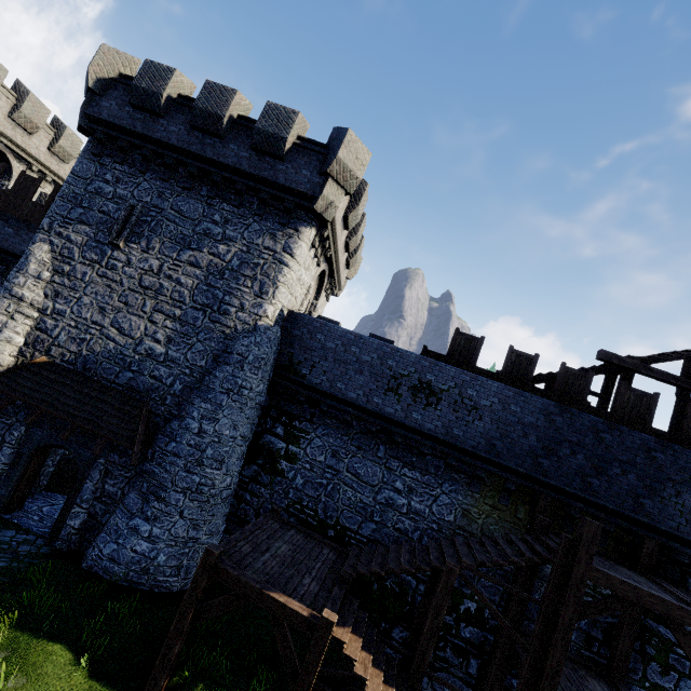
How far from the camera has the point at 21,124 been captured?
19.5 metres

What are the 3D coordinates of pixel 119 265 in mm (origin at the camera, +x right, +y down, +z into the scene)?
(-8480, -3016, 12953)

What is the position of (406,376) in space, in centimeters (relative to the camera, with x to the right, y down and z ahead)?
(226, 114, 1278)

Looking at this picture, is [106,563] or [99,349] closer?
[106,563]

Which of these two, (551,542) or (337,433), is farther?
(337,433)

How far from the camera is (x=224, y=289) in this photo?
41.8 feet

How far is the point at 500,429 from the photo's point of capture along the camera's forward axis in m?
11.8

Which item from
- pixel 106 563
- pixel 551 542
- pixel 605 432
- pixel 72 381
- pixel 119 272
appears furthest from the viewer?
pixel 119 272

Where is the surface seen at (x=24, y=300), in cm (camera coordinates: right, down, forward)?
(-1170, -163, 1259)

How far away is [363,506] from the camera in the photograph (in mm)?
12562

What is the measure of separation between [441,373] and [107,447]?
12.0m

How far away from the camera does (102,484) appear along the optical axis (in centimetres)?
1179

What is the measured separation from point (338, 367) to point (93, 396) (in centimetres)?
853

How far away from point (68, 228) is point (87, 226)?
2.45ft

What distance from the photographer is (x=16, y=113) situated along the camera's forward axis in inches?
747

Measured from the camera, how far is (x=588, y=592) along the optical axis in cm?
1086

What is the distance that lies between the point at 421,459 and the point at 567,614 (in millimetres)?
5488

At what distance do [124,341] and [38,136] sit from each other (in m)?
18.2

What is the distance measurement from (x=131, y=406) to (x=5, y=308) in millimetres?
5982

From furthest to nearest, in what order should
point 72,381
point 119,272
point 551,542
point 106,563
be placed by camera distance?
1. point 119,272
2. point 72,381
3. point 106,563
4. point 551,542

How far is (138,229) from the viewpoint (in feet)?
43.1

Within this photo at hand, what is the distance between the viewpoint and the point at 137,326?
12.6 m
